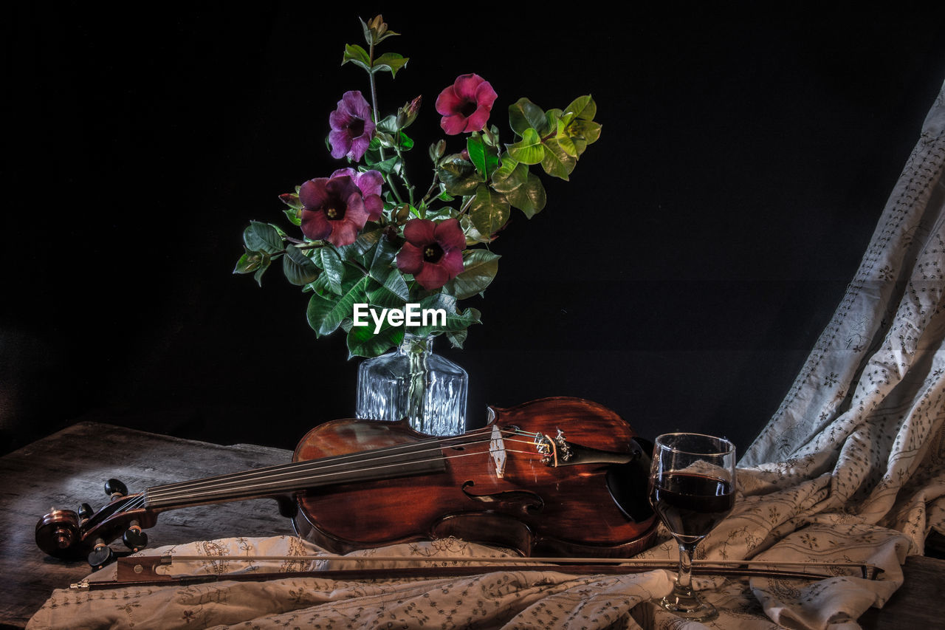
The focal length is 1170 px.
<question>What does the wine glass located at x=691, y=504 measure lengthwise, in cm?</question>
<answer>approximately 15.5 centimetres</answer>
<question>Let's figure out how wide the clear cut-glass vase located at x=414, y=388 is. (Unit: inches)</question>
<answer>approximately 4.8 inches</answer>
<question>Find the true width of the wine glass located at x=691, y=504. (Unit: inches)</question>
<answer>approximately 2.7 inches</answer>
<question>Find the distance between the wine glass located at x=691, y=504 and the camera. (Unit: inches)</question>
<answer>approximately 38.3 inches</answer>
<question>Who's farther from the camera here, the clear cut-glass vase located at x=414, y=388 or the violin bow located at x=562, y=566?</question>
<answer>the clear cut-glass vase</answer>
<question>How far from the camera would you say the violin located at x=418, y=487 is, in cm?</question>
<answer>approximately 110.2 centimetres</answer>
